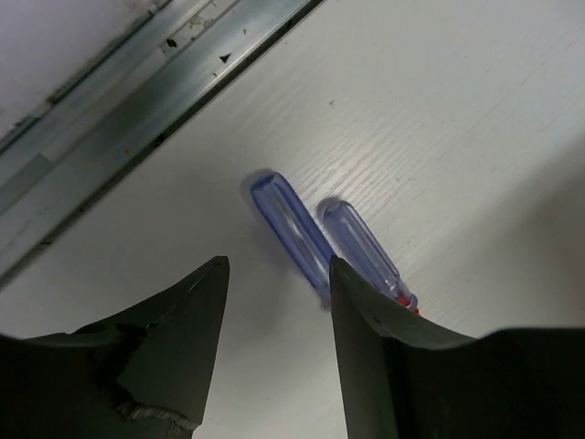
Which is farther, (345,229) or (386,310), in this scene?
(345,229)

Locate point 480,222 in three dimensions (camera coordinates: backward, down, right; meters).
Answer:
(-0.195, -0.001, 0.103)

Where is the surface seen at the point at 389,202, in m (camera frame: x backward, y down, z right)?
(-0.185, -0.012, 0.050)

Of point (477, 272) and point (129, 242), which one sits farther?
point (477, 272)

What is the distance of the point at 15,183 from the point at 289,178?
0.122 metres

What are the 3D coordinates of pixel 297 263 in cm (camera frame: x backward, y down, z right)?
(-17.9, 1.9, 0.2)

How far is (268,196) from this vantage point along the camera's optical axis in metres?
0.168

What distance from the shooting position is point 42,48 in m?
0.144

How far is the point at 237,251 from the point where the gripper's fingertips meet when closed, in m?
0.035

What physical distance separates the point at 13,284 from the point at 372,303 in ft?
0.544

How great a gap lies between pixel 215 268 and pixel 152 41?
10.3 cm

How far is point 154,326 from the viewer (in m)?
0.077

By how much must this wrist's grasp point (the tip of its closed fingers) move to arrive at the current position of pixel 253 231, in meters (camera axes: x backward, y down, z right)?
(-0.027, -0.013, -0.013)

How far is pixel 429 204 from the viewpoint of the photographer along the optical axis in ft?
0.618

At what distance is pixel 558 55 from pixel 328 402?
223 mm

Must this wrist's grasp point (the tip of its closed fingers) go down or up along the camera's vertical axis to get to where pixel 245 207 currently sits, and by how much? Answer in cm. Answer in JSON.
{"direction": "up", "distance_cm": 2.5}

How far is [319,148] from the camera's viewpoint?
0.174 m

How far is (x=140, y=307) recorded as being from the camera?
0.091 meters

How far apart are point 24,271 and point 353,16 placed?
0.192 meters

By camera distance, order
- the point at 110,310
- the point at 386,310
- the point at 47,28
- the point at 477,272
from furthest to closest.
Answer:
the point at 477,272
the point at 110,310
the point at 47,28
the point at 386,310

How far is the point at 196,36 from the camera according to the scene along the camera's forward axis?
0.156 metres

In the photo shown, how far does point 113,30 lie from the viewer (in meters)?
0.146

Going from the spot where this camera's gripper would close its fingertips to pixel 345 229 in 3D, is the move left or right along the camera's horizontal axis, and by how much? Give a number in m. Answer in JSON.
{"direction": "right", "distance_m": 0.033}

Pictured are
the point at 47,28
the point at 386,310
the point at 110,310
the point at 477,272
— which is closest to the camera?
the point at 386,310

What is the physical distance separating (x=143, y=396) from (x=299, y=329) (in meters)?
0.130

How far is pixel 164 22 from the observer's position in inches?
5.97

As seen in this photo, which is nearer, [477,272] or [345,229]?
[345,229]
